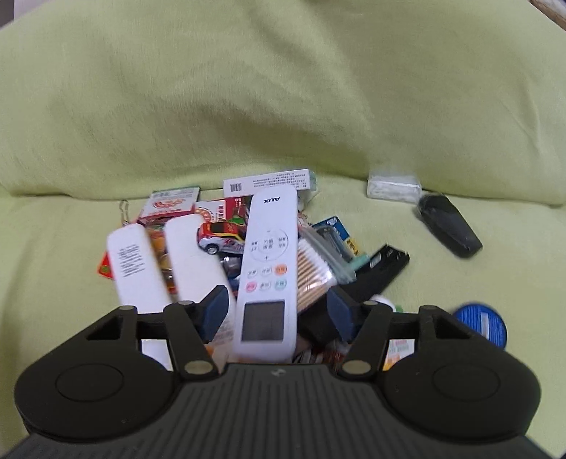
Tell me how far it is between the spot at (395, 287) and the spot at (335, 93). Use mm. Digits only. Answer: 257
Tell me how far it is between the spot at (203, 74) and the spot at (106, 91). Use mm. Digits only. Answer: 158
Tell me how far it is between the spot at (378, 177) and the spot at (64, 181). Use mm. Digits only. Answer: 536
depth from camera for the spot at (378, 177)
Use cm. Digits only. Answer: 39.4
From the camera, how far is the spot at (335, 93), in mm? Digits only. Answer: 329
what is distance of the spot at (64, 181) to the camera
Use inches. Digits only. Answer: 14.1
